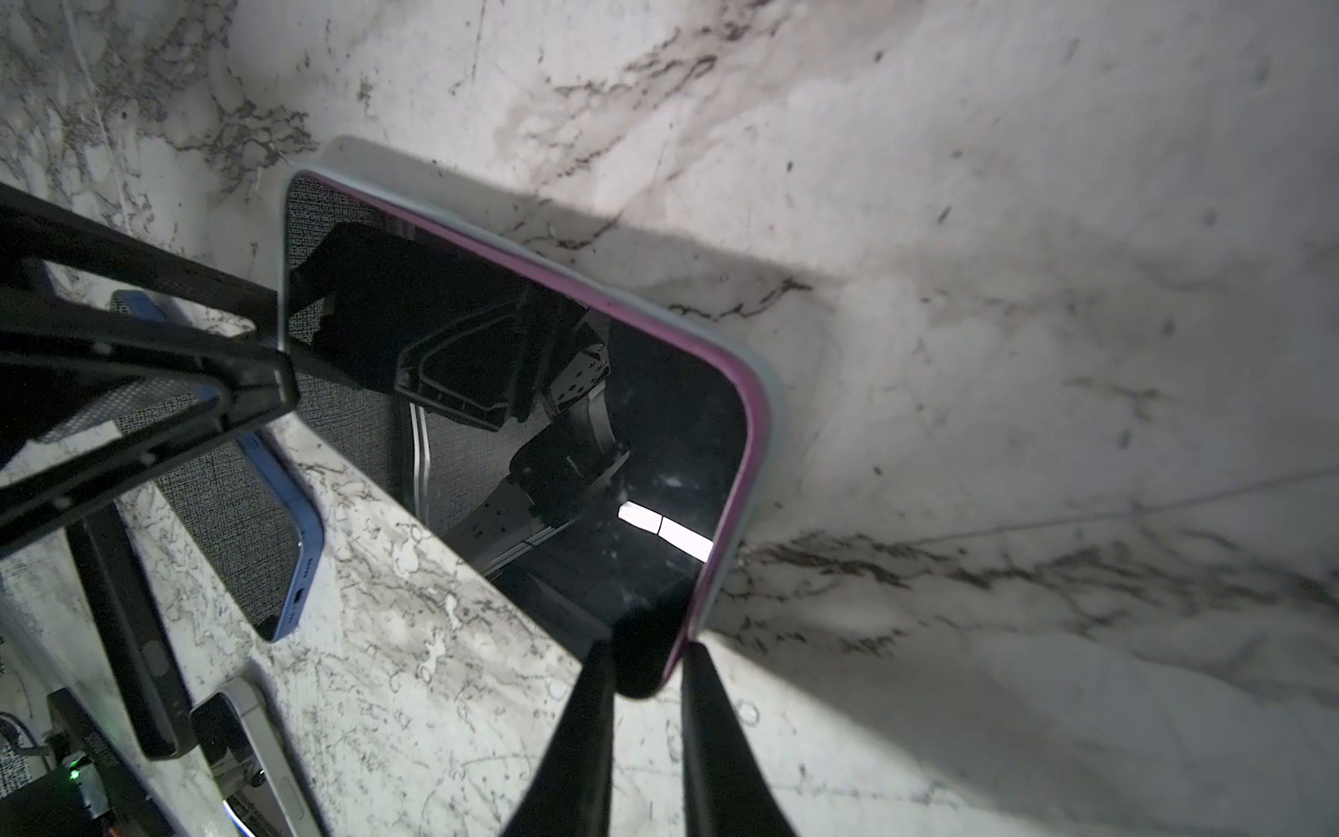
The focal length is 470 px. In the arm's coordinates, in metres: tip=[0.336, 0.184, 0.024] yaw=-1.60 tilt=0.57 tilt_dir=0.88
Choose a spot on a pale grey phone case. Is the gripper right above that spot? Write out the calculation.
Pale grey phone case: pixel (771, 392)
Where the gripper would land: (654, 658)
Gap right in the picture ≈ 0.020 m
Gap up in the picture ≈ 0.053 m
Picture right, in the arm's axes = (cos(yaw), sin(yaw)) = (cos(-1.60), sin(-1.60)) = (-0.029, -1.000)
Picture up, in the arm's axes = (-sin(yaw), cos(yaw)) = (1.000, -0.029)
Move = gap right × picture right + gap up × picture up = 0.020 × (-0.029, -1.000) + 0.053 × (1.000, -0.029) = (0.052, -0.022) m
Target = tip + move = (0.336, 0.184) + (0.052, -0.022) = (0.388, 0.162) m
Distance to move = √(0.052² + (-0.022)²) = 0.056 m
Lined up (within 0.02 m)? 0.056 ≥ 0.02, so no
